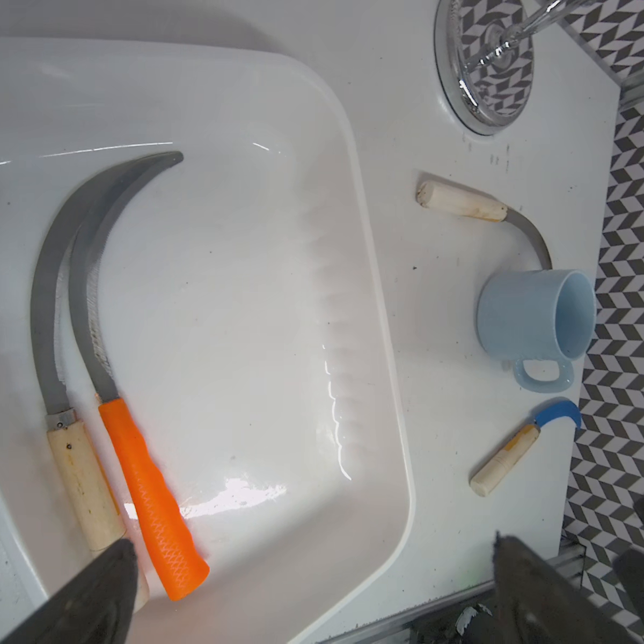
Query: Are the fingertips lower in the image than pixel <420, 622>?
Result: No.
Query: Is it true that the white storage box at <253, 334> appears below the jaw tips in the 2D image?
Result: No.
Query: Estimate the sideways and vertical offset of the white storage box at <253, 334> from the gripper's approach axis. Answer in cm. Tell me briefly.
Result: Move the gripper 3.3cm left and 4.1cm down.
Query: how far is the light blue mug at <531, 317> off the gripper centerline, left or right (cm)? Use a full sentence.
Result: Measured sideways from the fingers, the position of the light blue mug at <531, 317> is 25.0cm right.
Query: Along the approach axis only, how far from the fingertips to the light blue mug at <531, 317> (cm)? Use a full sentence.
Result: The remaining forward travel before the fingers are even with the light blue mug at <531, 317> is 28.8cm.
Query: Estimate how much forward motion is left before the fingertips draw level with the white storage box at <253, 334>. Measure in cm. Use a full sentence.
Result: Ignoring sideways offset, the white storage box at <253, 334> is ahead of the fingertips along the gripper's axis by 20.7cm.
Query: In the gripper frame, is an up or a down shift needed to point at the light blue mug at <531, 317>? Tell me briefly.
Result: Move the gripper down.
